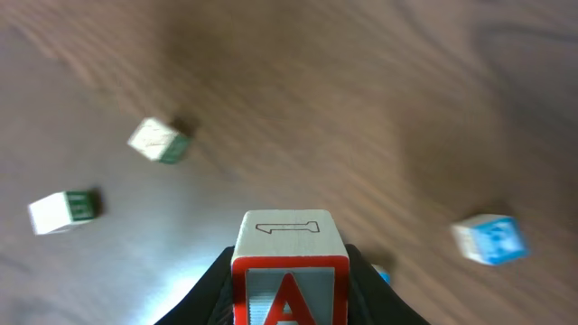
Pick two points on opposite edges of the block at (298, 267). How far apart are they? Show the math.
True size ~ 3.0 cm
Opposite edges: (231, 267), (349, 267)
Size in the image = 349 - 231 = 118 px
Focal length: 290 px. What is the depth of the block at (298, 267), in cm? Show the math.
Depth = focal length * true size / size in the image = 290 * 3.0 / 118 = 7.4 cm
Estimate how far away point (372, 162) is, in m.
0.266
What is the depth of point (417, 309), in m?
0.245
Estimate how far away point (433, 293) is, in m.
0.245
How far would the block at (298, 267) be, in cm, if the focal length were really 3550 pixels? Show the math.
Depth = focal length * true size / size in the image = 3550 * 3.0 / 118 = 90.3 cm
